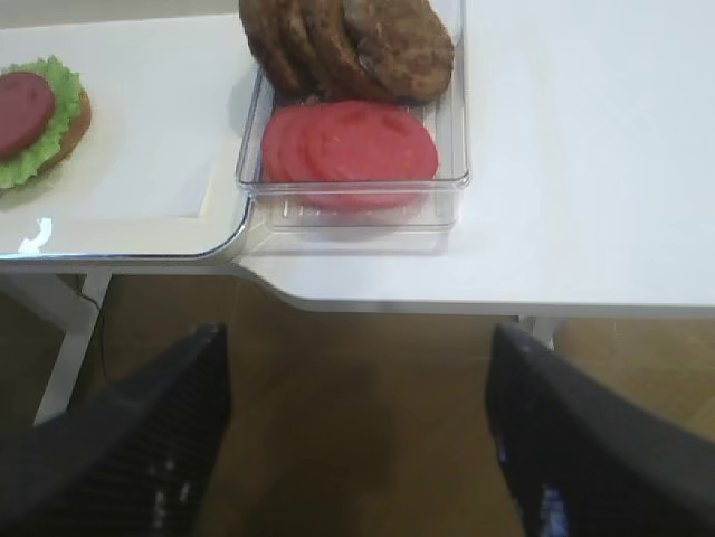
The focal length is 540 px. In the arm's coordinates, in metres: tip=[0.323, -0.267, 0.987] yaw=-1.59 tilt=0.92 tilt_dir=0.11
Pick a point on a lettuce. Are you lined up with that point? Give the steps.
Lettuce: pixel (20, 168)
Where the gripper would land if lowered straight down: (412, 478)
Error right in the picture ≈ -0.253 m
Error up in the picture ≈ 0.193 m
Picture right, in the arm's axes = (cos(yaw), sin(yaw)) = (cos(-1.59), sin(-1.59)) = (-0.019, -1.000)
Picture up, in the arm's axes = (-sin(yaw), cos(yaw)) = (1.000, -0.019)
Move = error right · picture right + error up · picture up = -0.253 · (-0.019, -1.000) + 0.193 · (1.000, -0.019) = (0.198, 0.249) m
New position = tip + move = (0.323, -0.267) + (0.198, 0.249) = (0.521, -0.018) m
Length of the move = √(0.198² + 0.249²) = 0.318 m
Lined up (within 0.02 m)? 0.318 ≥ 0.02, so no
